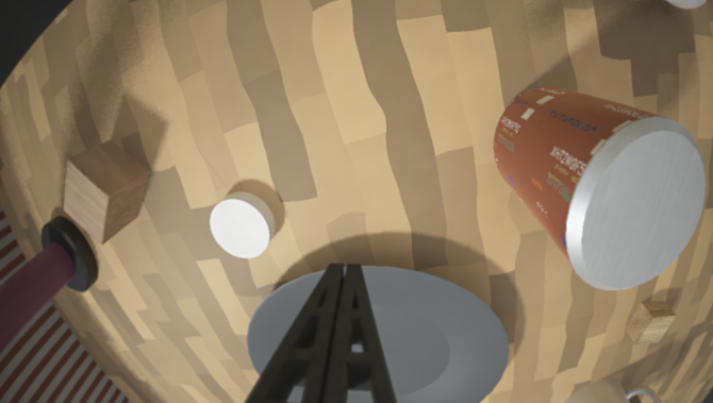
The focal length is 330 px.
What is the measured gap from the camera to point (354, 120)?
0.198m

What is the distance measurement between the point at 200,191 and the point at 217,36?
0.112 metres

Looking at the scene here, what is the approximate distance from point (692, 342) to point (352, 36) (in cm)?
53.0

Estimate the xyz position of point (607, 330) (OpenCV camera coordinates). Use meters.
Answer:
(0.247, 0.126, 0.244)

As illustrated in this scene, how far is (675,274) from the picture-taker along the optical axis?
0.691 ft

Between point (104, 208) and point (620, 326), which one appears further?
point (620, 326)

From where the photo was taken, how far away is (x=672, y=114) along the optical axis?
0.160 metres

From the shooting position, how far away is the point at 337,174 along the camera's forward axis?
21.4cm

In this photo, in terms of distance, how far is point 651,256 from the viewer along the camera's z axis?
0.093m

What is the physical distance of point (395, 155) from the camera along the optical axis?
204 millimetres

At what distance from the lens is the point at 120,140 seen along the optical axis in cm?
22.1

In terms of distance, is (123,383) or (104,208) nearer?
(104,208)

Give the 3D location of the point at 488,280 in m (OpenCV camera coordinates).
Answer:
(0.100, 0.060, 0.233)

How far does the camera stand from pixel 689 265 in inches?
8.05

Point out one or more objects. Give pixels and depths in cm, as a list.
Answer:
- cube [104,189]: 18.4 cm
- can [602,182]: 8.6 cm
- cap [243,224]: 22.1 cm
- plate [417,337]: 25.9 cm
- block [650,322]: 20.7 cm

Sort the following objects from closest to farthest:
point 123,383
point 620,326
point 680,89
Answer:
point 680,89 < point 620,326 < point 123,383

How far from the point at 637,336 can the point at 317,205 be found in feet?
1.065

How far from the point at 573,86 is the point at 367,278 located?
188 millimetres
